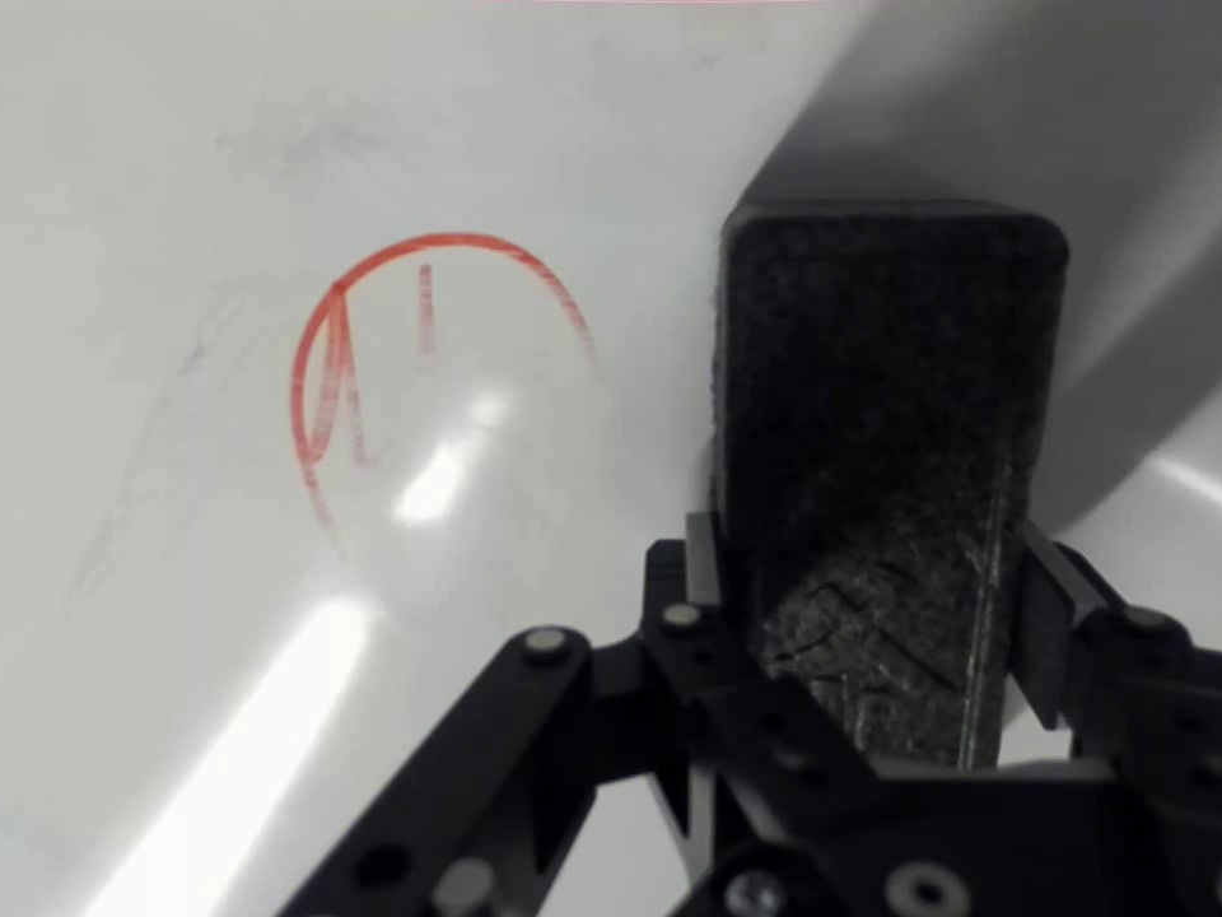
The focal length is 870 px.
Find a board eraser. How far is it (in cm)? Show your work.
Position in the image: (885, 303)
Endpoints: (716, 451), (1026, 495)
Apparent span = sqrt((1026 - 716)**2 + (495 - 451)**2) = 313 px
Real span ~ 5.1 cm
Depth = focal length * real span / apparent span = 870 * 5.1 / 313 = 14.2 cm
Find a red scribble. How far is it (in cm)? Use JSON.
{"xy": [331, 316], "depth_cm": 16.5}
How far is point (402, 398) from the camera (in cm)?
17.2
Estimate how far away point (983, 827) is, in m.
0.09
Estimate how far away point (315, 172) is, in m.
0.16
